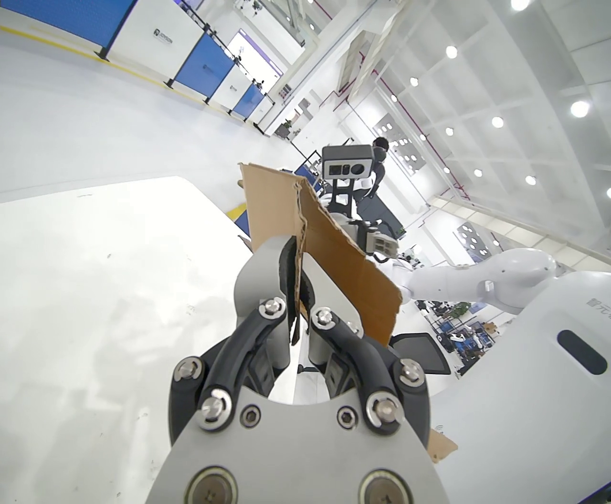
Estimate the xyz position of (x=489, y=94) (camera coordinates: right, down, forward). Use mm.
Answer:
(4044, -3458, 4447)

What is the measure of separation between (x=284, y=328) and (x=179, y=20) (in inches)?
169.29

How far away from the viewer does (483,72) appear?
4.22 meters

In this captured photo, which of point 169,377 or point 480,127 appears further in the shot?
point 480,127

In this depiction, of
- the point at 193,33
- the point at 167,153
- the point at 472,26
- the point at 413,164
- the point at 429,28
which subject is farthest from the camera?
the point at 413,164

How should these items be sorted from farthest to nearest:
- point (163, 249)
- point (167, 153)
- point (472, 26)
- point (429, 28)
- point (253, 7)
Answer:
point (253, 7) → point (429, 28) → point (472, 26) → point (167, 153) → point (163, 249)

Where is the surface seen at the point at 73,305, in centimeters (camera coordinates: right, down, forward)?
(-30.6, 6.4, 29.5)

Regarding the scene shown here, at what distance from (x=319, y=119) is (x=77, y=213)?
796.4cm

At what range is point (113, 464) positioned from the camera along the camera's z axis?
0.23 m

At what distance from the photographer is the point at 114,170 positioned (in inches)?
60.26

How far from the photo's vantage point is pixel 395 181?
6957 mm

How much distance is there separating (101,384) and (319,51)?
23.250 feet

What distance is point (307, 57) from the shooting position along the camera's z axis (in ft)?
17.25

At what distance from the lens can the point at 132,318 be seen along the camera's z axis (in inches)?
13.61

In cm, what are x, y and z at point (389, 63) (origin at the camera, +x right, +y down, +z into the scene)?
(259.7, -547.7, 611.2)

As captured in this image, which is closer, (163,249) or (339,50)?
(163,249)

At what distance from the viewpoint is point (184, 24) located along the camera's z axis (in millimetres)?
2779

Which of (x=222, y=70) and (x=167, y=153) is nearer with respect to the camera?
(x=167, y=153)

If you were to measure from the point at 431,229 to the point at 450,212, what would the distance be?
77.0 centimetres

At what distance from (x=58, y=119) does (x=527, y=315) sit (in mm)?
2432

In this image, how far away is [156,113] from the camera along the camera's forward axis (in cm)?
252.3

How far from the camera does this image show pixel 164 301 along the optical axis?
0.41 metres

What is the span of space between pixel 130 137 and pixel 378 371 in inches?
100.84
